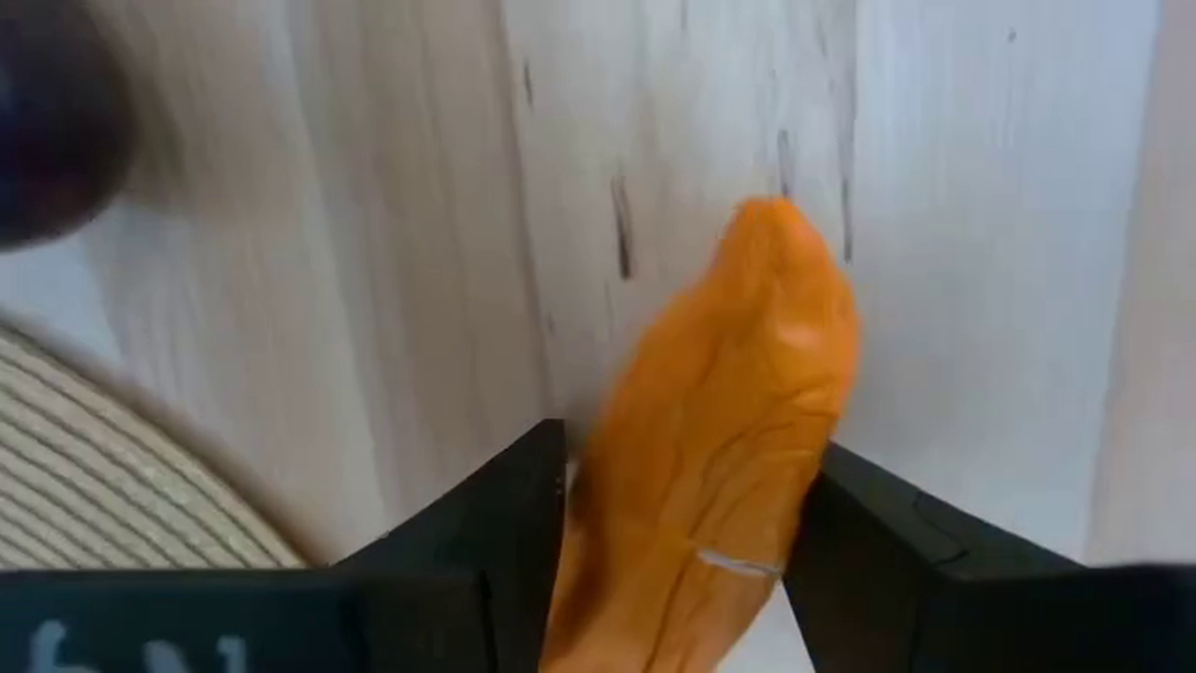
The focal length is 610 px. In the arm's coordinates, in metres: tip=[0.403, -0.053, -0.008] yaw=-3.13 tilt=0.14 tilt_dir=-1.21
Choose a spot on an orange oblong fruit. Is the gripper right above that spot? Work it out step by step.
Orange oblong fruit: at (729, 399)
Going straight down, the gripper lands at: (664, 441)
Offset right in the picture ≈ 0.007 m
Offset up in the picture ≈ 0.016 m
Picture right, in the arm's axes = (cos(yaw), sin(yaw)) = (cos(-3.13), sin(-3.13)) = (-1.000, -0.012)
Picture up, in the arm's axes = (-sin(yaw), cos(yaw)) = (0.012, -1.000)
Move = offset right · picture right + offset up · picture up = 0.007 · (-1.000, -0.012) + 0.016 · (0.012, -1.000) = (-0.007, -0.016) m
New position = tip + move = (0.403, -0.053) + (-0.007, -0.016) = (0.396, -0.069) m
Distance to move = √((-0.007)² + (-0.016)²) = 0.017 m
Lined up (within 0.02 m)? 0.017 < 0.02, so yes
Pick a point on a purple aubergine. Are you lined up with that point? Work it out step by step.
Purple aubergine: at (64, 85)
Going straight down, the gripper lands at: (664, 441)
Offset right in the picture ≈ -0.080 m
Offset up in the picture ≈ 0.057 m
Picture right, in the arm's axes = (cos(yaw), sin(yaw)) = (cos(-3.13), sin(-3.13)) = (-1.000, -0.012)
Picture up, in the arm's axes = (-sin(yaw), cos(yaw)) = (0.012, -1.000)
Move = offset right · picture right + offset up · picture up = -0.080 · (-1.000, -0.012) + 0.057 · (0.012, -1.000) = (0.081, -0.056) m
New position = tip + move = (0.403, -0.053) + (0.081, -0.056) = (0.484, -0.109) m
Distance to move = √(0.081² + (-0.056)²) = 0.098 m
Lined up (within 0.02 m)? 0.098 ≥ 0.02, so no
